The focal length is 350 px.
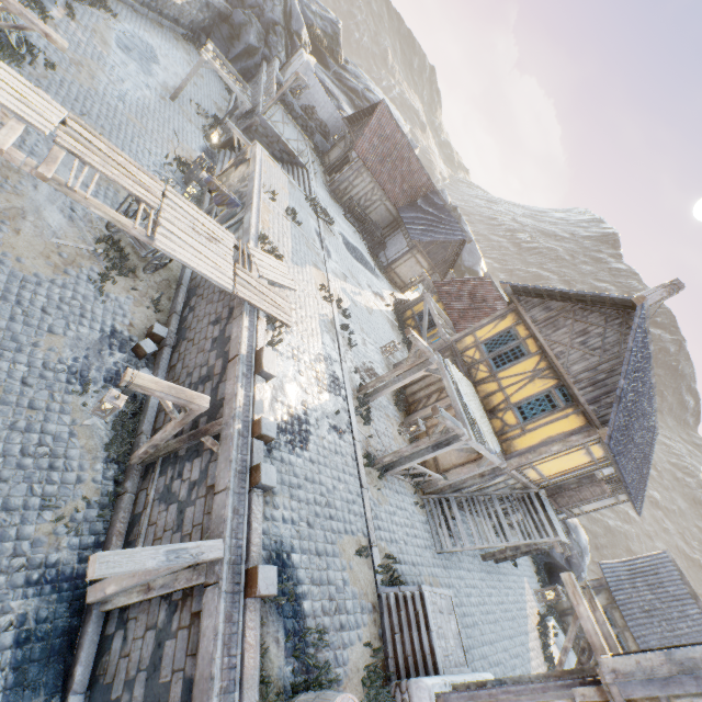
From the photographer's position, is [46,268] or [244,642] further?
[46,268]

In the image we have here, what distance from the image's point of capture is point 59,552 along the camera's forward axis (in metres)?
6.56

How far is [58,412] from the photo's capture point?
7656 mm

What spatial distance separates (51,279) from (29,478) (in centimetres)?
508

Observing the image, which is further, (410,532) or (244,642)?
(410,532)

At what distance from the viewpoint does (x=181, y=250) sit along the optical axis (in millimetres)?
8055

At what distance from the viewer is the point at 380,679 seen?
6.65 metres

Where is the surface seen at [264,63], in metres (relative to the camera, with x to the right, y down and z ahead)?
(-7.05, -23.57, 28.73)

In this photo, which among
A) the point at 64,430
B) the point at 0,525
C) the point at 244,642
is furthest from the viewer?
the point at 64,430

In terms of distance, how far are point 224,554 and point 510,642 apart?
486 inches

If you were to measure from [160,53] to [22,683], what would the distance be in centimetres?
2888

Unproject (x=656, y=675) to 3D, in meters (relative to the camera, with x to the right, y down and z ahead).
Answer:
(4.05, 4.30, 4.66)

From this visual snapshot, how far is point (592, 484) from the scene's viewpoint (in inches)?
559

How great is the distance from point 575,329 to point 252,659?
12674 mm

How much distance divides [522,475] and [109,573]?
12.3 meters

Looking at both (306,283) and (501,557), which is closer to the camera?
(306,283)

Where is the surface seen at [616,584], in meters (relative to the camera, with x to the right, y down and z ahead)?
(12.63, 11.07, 16.67)

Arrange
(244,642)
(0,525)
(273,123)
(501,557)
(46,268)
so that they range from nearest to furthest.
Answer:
(244,642), (0,525), (46,268), (501,557), (273,123)

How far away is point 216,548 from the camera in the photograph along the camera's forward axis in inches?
214

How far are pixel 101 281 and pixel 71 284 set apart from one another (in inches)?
30.4

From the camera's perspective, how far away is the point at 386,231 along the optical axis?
27.0 metres

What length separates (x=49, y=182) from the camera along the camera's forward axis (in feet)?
20.9

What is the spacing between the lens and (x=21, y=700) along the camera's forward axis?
5.30 m
